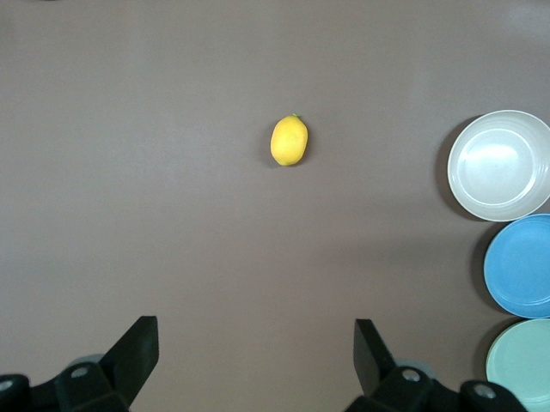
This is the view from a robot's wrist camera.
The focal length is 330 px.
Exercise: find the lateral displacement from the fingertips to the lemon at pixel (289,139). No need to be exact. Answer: right by 1in
